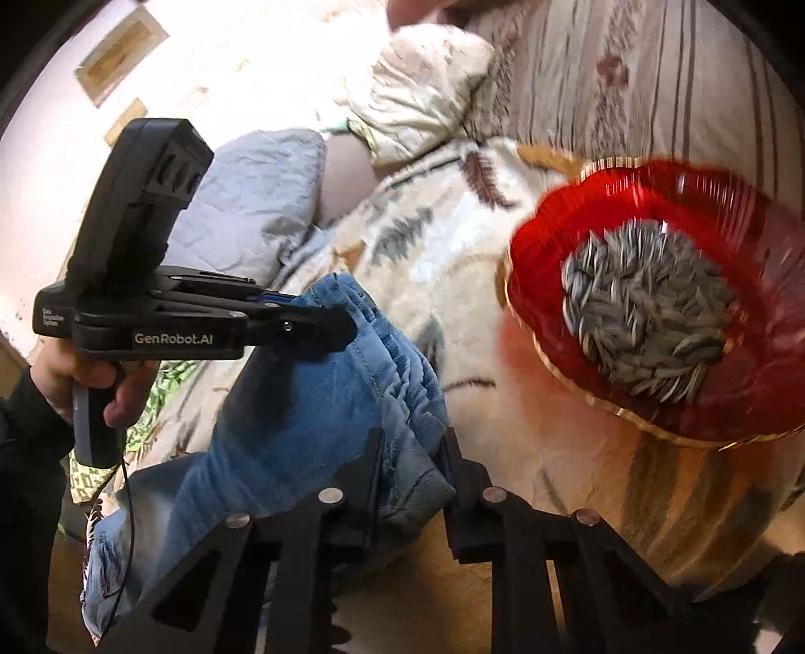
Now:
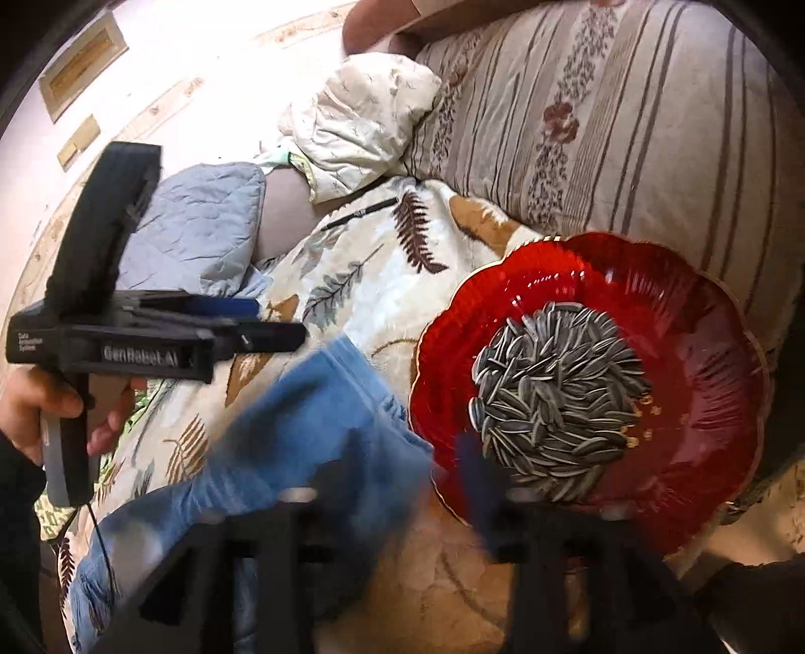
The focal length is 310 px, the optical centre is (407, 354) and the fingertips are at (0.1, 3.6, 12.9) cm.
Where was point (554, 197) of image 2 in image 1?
[617, 137]
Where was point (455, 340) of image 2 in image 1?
[541, 251]
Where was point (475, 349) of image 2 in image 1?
[562, 260]
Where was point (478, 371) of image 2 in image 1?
[568, 278]
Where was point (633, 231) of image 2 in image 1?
[692, 158]
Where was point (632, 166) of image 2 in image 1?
[682, 102]
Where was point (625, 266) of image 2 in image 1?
[691, 188]
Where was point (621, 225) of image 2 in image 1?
[681, 153]
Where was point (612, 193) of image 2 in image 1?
[669, 127]
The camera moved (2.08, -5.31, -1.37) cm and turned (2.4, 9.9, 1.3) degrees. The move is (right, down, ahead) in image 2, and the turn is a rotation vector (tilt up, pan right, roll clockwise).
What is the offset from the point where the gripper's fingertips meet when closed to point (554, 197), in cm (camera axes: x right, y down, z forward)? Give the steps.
Same point in image 1: (617, 137)
Lens distortion: too large to triangulate
Estimated depth ≈ 23.6 cm
Right of the camera ≈ 13.6 cm
Down from the camera ≈ -14.5 cm
Offset = (right, down, depth) - fingertips = (13.6, -14.5, 23.6) - (0.1, 3.6, 12.9) = (13.5, -18.1, 10.7) cm
Between the fingers? no
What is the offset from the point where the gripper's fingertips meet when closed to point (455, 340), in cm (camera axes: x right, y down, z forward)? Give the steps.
Same point in image 1: (541, 251)
Lens distortion: too large to triangulate
Estimated depth ≈ 20.0 cm
Right of the camera = (x - centre x) · depth / focal length = (455 - 407) · 20.0 / 310 = 3.1 cm
Down from the camera = (y - centre y) · depth / focal length = (340 - 354) · 20.0 / 310 = -0.9 cm
Offset = (right, down, depth) - fingertips = (3.1, -0.9, 20.0) - (0.1, 3.6, 12.9) = (3.0, -4.5, 7.1) cm
Between the fingers? no
